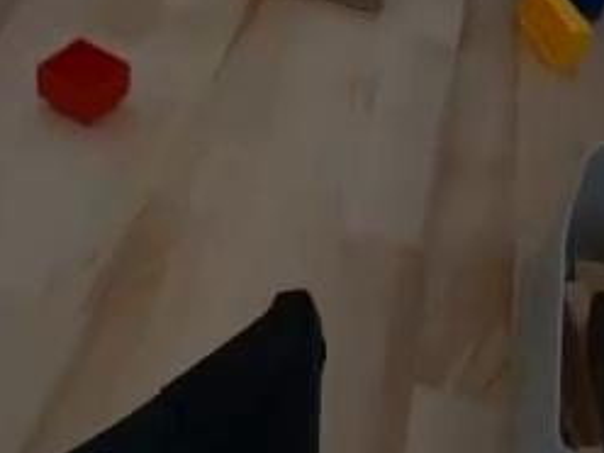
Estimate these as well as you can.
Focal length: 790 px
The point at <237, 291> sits 0.36 metres from the camera.
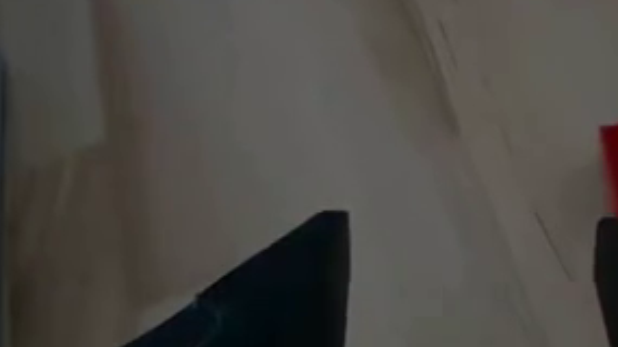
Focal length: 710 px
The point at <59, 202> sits 0.31 metres from the camera.
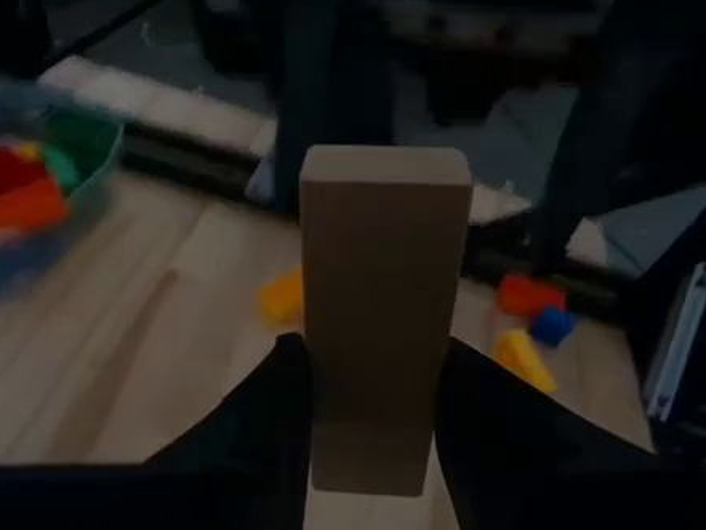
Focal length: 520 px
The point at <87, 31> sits 2.47 metres from the camera.
